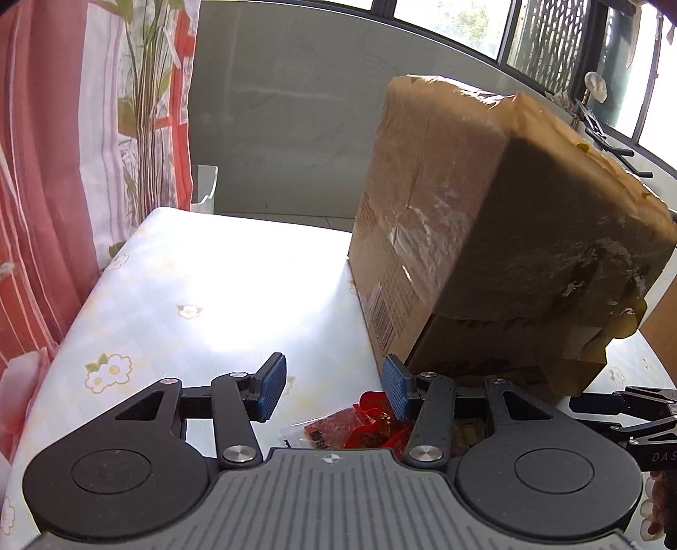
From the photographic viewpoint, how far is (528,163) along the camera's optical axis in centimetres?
12.1

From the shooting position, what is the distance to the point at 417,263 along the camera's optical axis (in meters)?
0.20

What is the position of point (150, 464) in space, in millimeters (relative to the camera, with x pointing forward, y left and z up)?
(50, 38, -37)

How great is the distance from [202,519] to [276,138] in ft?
4.58

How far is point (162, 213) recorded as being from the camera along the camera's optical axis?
0.41 metres

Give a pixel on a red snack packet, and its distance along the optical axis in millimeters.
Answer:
(339, 427), 209 millimeters

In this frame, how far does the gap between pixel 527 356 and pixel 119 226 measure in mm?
509

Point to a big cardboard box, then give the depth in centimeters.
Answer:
[486,220], 14.3 centimeters

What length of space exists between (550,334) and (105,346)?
36.6cm

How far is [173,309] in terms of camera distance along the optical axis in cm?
27.3

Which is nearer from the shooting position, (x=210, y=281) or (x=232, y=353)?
(x=232, y=353)

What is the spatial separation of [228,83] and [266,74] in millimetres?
157

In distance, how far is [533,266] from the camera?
0.536 ft

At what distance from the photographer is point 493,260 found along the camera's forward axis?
15.8 cm

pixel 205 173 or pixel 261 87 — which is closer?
pixel 205 173

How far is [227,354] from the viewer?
9.83 inches

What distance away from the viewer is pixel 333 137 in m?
1.29

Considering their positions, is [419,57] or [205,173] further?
[419,57]

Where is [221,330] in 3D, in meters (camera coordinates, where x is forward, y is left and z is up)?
(0.268, 0.098, -0.039)

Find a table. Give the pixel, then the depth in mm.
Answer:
(177, 296), 287 mm
